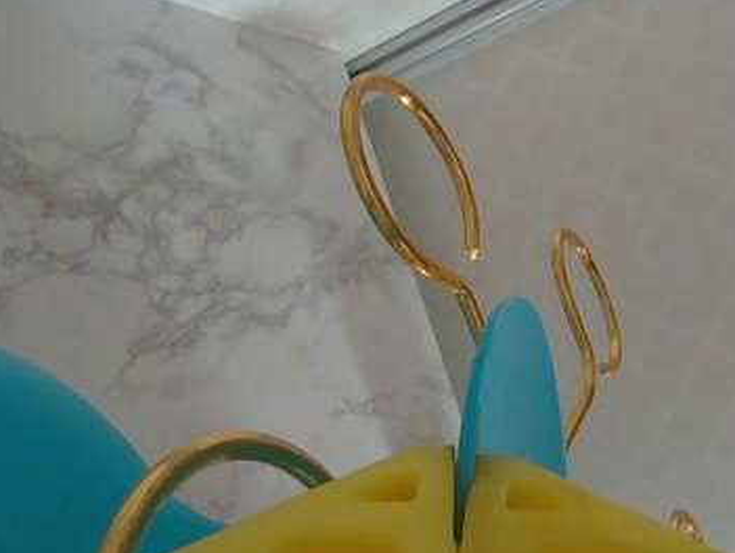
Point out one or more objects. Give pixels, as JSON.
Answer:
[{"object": "turquoise plastic wine glass", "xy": [511, 373]}]

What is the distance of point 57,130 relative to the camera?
1.677 ft

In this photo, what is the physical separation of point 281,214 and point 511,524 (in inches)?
23.99

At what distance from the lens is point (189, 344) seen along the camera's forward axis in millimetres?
544

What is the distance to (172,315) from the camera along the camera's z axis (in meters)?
0.54

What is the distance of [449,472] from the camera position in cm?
8.5

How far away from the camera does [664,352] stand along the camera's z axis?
75.6cm

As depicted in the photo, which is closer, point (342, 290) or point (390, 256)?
point (342, 290)

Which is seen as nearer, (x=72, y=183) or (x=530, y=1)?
(x=72, y=183)

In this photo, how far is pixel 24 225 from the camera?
471 mm

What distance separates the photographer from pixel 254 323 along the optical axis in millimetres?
603

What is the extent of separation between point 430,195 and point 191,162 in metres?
0.33

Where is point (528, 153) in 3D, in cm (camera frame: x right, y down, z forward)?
(16.3, -12.4, 81.2)

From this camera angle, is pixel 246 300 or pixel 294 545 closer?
pixel 294 545

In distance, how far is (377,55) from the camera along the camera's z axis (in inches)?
34.03

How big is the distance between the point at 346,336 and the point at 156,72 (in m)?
0.26

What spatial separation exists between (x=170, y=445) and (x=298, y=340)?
157 mm

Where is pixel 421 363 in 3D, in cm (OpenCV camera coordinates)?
(5.3, 8.2, 78.1)
